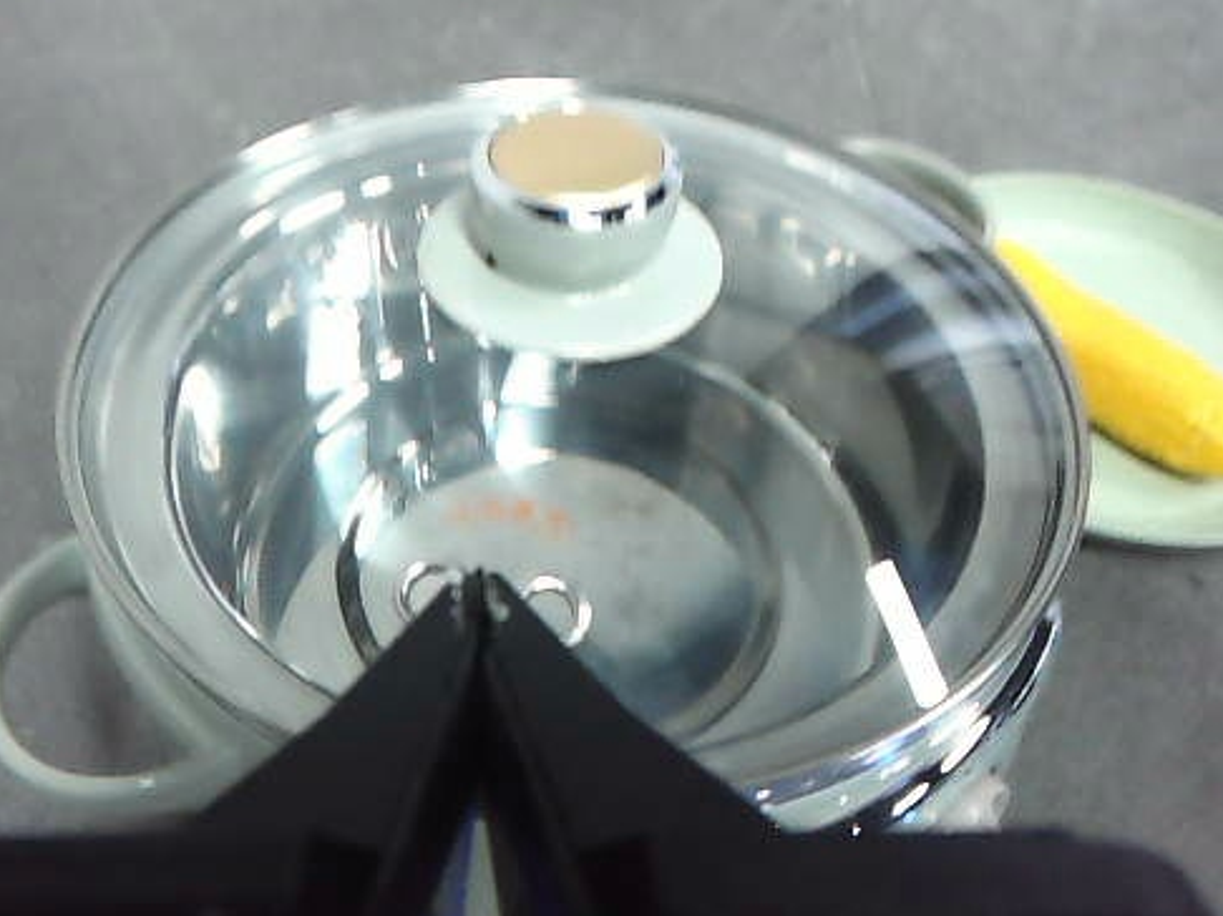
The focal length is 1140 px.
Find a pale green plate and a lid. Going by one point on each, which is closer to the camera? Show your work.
Pale green plate: at (1181, 268), depth ~ 49.8 cm
Lid: at (824, 524), depth ~ 33.7 cm
Compare the depths: 33.7 < 49.8
Closer to the camera: lid
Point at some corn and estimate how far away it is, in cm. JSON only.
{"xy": [1153, 393], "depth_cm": 42.4}
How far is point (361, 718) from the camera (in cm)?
9.5
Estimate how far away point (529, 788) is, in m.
0.088
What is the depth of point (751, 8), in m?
0.653
